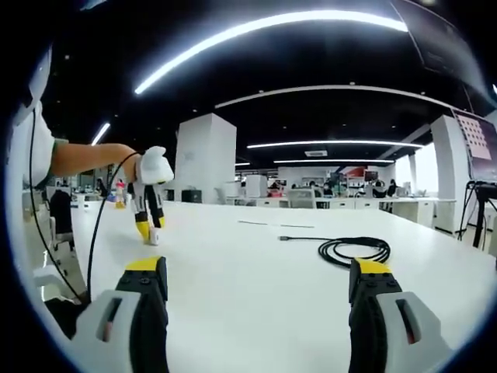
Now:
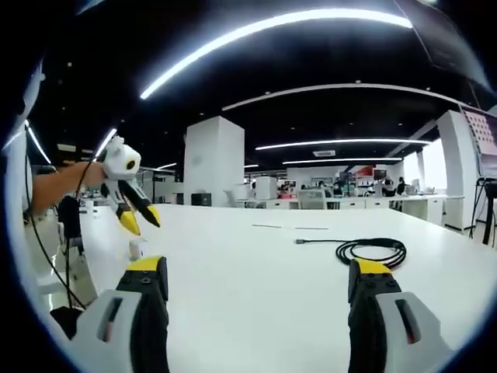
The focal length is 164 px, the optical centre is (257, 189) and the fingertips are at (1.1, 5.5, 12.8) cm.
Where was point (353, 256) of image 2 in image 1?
[336, 254]
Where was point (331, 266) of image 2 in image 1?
[317, 263]
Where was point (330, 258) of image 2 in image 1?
[312, 255]
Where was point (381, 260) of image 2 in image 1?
[366, 259]
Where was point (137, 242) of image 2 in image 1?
[130, 239]
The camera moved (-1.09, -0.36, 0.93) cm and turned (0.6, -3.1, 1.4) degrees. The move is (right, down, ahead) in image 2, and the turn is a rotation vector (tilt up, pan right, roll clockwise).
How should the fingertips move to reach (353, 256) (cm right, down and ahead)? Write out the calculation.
Same point in image 1: (336, 254)
Lens distortion: too large to triangulate
Estimated depth ~ 26.4 cm
Right of the camera ~ 18.8 cm
Down from the camera ~ 13.3 cm
From the fingertips = (right, down, depth) - fingertips = (18.8, 13.3, 26.4) - (1.1, 5.5, 12.8) = (17.7, 7.8, 13.6) cm
If I closed now, would that point be between the fingertips? no
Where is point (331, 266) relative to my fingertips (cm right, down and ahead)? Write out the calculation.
Same point in image 1: (317, 263)
Lens distortion: too large to triangulate
Estimated depth ~ 24.5 cm
Right of the camera ~ 12.9 cm
Down from the camera ~ 13.5 cm
From the fingertips = (right, down, depth) - fingertips = (12.9, 13.5, 24.5) - (1.1, 5.5, 12.8) = (11.8, 8.0, 11.7) cm
If I closed now, would that point be between the fingertips? no
